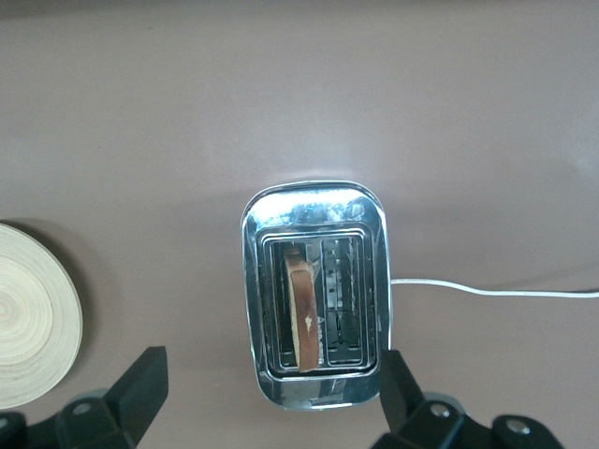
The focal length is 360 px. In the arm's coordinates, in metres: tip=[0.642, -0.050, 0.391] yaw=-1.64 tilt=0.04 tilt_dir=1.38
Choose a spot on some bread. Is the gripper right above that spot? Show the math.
Bread: pixel (300, 271)
Going straight down, the gripper lands at: (296, 264)
Gap right in the picture ≈ 0.004 m
Gap up in the picture ≈ -0.005 m
Picture right, in the arm's axes = (cos(yaw), sin(yaw)) = (cos(-1.64), sin(-1.64)) = (-0.069, -0.998)
Picture up, in the arm's axes = (-sin(yaw), cos(yaw)) = (0.998, -0.069)
Move = gap right · picture right + gap up · picture up = 0.004 · (-0.069, -0.998) + (-0.005) · (0.998, -0.069) = (-0.005, -0.004) m
New position = tip + move = (0.642, -0.050) + (-0.005, -0.004) = (0.637, -0.054) m
Distance to move = √((-0.005)² + (-0.004)²) = 0.006 m
Lined up (within 0.02 m)? 0.006 < 0.02, so yes
